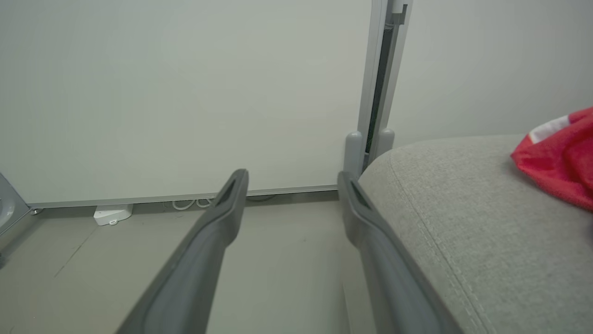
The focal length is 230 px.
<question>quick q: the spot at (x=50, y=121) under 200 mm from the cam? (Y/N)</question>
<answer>N</answer>
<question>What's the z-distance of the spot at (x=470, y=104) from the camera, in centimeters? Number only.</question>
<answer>53.2</answer>
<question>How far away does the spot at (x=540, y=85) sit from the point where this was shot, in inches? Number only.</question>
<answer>20.1</answer>
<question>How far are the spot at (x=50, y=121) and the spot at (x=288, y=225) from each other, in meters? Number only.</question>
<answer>0.609</answer>
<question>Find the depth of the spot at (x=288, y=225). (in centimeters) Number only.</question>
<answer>62.5</answer>
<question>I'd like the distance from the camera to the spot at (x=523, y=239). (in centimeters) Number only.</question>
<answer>15.0</answer>
